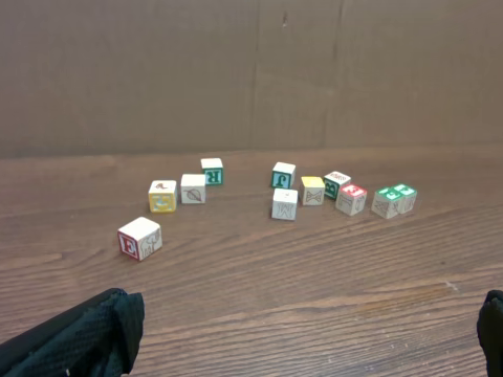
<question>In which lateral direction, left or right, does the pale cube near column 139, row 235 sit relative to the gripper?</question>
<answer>In the photo, the pale cube near column 139, row 235 is found to the left of the gripper.</answer>
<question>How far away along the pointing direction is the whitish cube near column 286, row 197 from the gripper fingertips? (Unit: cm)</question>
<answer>Along the gripper's pointing direction, the whitish cube near column 286, row 197 lies ahead of the fingertips by 31.7 cm.</answer>
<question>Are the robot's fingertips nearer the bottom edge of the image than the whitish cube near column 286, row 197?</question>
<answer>Yes.</answer>
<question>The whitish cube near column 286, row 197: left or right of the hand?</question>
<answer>The lateral correction needed for the whitish cube near column 286, row 197 is to the left.</answer>
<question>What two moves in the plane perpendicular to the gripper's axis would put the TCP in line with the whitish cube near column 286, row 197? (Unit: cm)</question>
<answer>Aligning the claw with the whitish cube near column 286, row 197 in the gripper's frame takes 1.4 cm left and 13.0 cm down.</answer>
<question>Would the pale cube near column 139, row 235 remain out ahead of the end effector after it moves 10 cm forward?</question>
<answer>yes</answer>
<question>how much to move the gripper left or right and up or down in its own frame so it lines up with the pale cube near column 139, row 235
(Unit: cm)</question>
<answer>In the gripper's own frame, pointing the fingers straight at the pale cube near column 139, row 235 calls for a shift of 15.8 cm left and 11.9 cm down.</answer>
